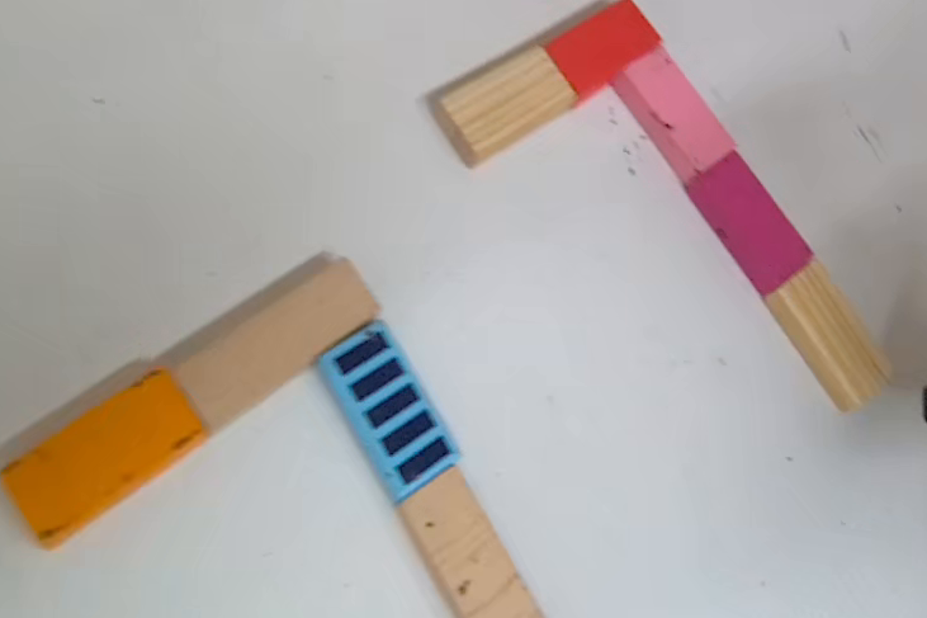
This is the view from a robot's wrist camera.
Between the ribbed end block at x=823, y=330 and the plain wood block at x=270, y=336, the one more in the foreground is the plain wood block.
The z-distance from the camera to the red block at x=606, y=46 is 40.5 cm.
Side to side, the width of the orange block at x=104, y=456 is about 2.9 cm.
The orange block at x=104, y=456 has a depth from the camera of 27.7 cm.
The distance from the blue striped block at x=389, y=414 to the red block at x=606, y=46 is 19.5 cm.
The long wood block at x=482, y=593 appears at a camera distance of 29.6 cm.
